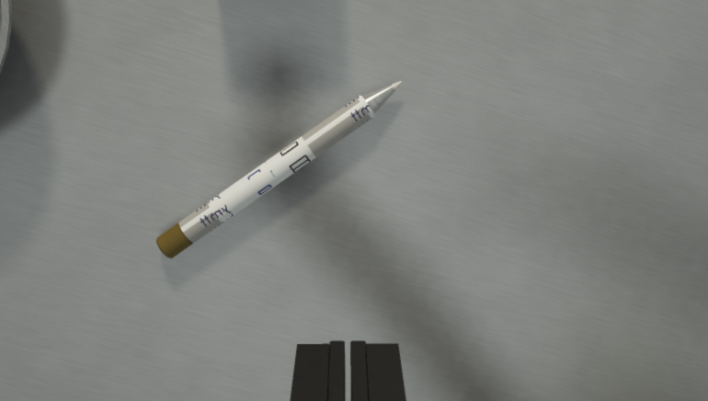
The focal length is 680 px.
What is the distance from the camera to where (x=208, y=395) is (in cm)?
36.4

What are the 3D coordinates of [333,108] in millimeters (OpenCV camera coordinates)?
(-10, -46, 345)

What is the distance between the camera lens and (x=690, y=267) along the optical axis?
1.250 ft

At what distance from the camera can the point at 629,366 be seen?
0.388m

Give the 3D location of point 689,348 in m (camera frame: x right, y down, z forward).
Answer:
(0.190, 0.084, 0.390)

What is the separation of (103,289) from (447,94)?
0.203 meters

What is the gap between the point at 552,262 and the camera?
14.63 inches

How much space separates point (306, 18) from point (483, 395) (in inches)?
8.86

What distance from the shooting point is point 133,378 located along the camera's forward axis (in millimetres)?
358

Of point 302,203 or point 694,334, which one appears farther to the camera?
point 694,334

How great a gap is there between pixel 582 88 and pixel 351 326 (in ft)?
0.572

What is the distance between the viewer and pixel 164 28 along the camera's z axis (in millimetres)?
329

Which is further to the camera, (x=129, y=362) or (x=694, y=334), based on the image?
(x=694, y=334)

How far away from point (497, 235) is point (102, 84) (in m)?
0.217

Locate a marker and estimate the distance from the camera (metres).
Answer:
(273, 171), 0.334 metres

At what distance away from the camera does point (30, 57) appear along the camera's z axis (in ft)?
1.065

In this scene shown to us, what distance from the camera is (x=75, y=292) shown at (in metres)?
0.347
